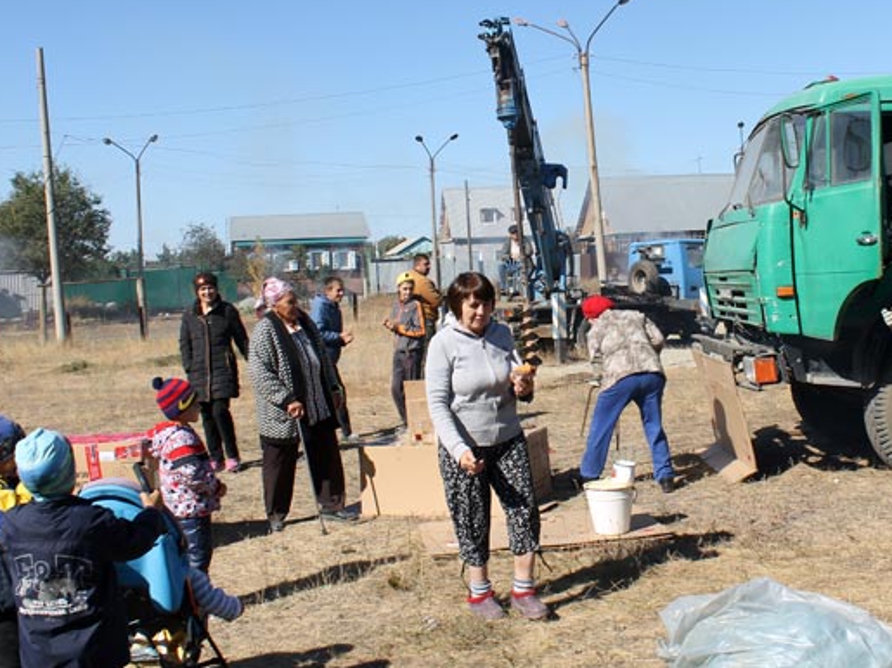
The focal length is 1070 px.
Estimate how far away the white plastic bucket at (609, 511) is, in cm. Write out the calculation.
Edges: (609, 477), (609, 538)
Physical size ≈ 33.3 cm
Size in pixels = 538 - 477 = 61 px
Depth = focal length · physical size / size in pixels = 1070 · 33.3 / 61 = 584.1 cm
